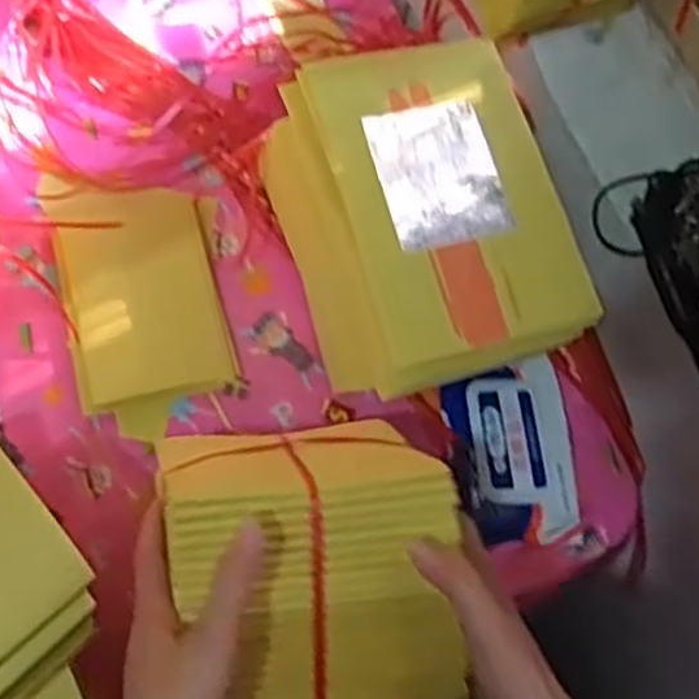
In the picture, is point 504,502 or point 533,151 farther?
point 504,502

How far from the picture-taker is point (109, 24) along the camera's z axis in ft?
2.46

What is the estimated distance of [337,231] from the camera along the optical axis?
0.61 metres

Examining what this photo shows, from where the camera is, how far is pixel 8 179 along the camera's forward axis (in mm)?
694

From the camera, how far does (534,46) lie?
0.70 m

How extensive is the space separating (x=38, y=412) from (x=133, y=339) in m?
0.10

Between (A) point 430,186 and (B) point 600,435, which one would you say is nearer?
(A) point 430,186

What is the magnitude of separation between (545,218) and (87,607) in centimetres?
39.9

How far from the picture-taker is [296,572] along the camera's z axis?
49.1cm

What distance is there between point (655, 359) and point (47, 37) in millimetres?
590

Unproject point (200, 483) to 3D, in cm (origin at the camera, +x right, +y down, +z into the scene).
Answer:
(-8.9, 7.5, 50.6)

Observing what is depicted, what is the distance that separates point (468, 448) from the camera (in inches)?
28.58

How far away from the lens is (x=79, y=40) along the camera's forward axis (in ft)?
2.41

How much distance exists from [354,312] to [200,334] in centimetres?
14.0

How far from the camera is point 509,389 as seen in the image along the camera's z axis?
0.74m

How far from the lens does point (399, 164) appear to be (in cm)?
60.7

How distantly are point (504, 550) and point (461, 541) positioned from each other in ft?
0.69

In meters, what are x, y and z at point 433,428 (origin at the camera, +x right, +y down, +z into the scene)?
(0.065, 0.059, 0.735)

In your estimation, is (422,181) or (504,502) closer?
(422,181)

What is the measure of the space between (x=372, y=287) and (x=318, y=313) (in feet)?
0.34

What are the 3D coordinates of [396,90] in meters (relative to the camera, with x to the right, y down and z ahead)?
(0.036, -0.197, 0.621)
